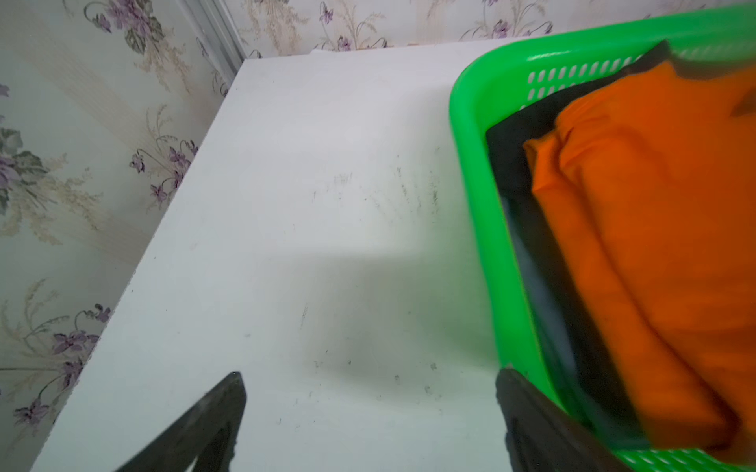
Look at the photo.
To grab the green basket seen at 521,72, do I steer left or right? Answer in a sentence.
To grasp the green basket seen at 521,72, the jaws have to slide right.
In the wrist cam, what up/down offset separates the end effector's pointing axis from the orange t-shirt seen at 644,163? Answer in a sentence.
According to the wrist camera, the orange t-shirt seen at 644,163 sits relative to the claw's center line at 5.1 centimetres up.
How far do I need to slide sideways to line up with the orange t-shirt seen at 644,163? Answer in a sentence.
The lateral shift required before the jaws line up with the orange t-shirt seen at 644,163 is 16.5 centimetres right.
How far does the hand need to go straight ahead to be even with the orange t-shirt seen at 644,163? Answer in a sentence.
The forward distance from the fingertips along the tool axis to the orange t-shirt seen at 644,163 is 10.0 centimetres.
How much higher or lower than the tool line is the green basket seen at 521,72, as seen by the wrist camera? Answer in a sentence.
From the hand camera's perspective, the green basket seen at 521,72 is offset from the gripper centerline by 9.8 centimetres up.
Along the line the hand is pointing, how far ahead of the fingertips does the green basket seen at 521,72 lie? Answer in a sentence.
The gripper's remaining advance to be level with the green basket seen at 521,72 is 15.8 centimetres.
